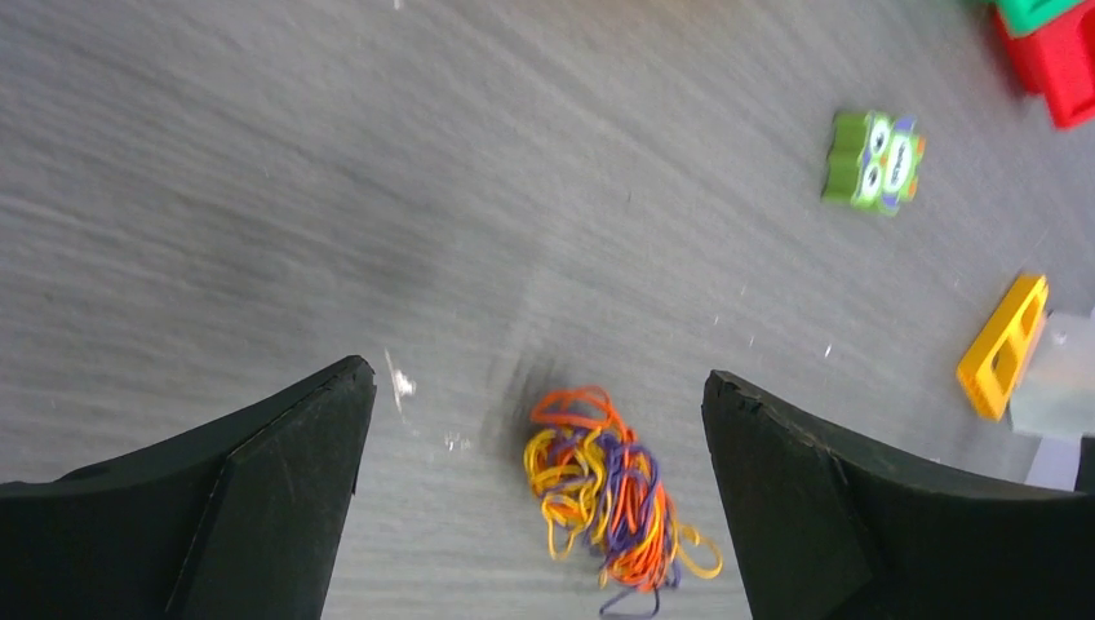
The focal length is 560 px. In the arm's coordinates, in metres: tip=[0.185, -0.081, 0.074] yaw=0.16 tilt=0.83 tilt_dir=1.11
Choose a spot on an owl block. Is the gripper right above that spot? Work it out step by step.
Owl block: pixel (876, 154)
Spot straight below the gripper: (437, 326)
Gap right in the image ≈ 0.248 m
Gap up in the image ≈ 0.066 m
Image right, in the arm's axes = (cos(yaw), sin(yaw)) = (cos(0.16), sin(0.16)) = (0.987, 0.159)
Image up, in the arm's axes = (-sin(yaw), cos(yaw)) = (-0.159, 0.987)
Move = gap right · image right + gap up · image up = 0.248 · (0.987, 0.159) + 0.066 · (-0.159, 0.987) = (0.234, 0.105) m
Goal = tip + move = (0.185, -0.081) + (0.234, 0.105) = (0.419, 0.024) m
Length of the move = √(0.234² + 0.105²) = 0.256 m
Lined up (within 0.02 m)? 0.256 ≥ 0.02, so no
